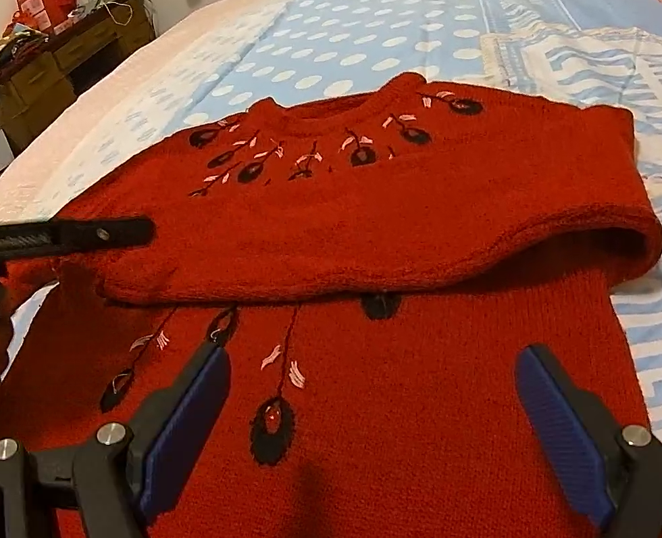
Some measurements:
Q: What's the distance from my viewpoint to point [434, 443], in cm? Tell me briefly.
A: The camera sees point [434, 443] at a depth of 13.4 cm.
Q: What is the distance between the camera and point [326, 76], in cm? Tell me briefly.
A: In camera coordinates, point [326, 76] has a depth of 42.7 cm.
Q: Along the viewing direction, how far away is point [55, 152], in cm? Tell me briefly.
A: Point [55, 152] appears at a camera distance of 57.9 cm.
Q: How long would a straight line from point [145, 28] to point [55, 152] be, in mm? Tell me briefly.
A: A string stretched from point [145, 28] to point [55, 152] would measure 2021 mm.
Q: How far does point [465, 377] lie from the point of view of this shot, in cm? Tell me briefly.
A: Point [465, 377] lies at roughly 15.0 cm from the camera.
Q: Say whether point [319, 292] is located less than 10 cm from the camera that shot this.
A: no
